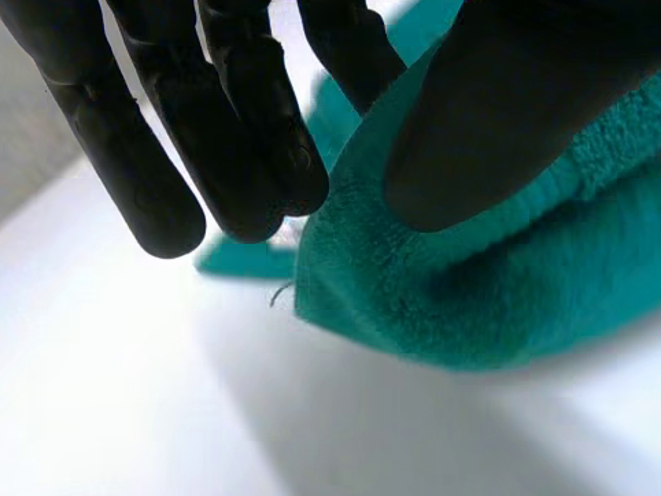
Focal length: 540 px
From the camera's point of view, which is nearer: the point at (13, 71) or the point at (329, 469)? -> Going with the point at (329, 469).
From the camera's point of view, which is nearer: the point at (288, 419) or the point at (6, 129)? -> Going with the point at (288, 419).
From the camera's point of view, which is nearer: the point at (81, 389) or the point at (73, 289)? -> Going with the point at (81, 389).
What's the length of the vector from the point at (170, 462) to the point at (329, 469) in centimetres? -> Roughly 9.0 centimeters in a straight line.
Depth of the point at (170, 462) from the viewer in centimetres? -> The depth is 25.5 centimeters.
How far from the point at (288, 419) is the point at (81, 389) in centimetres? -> Around 16.4 centimeters, point to point.
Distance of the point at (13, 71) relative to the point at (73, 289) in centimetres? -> Somewhere around 30.2 centimeters.
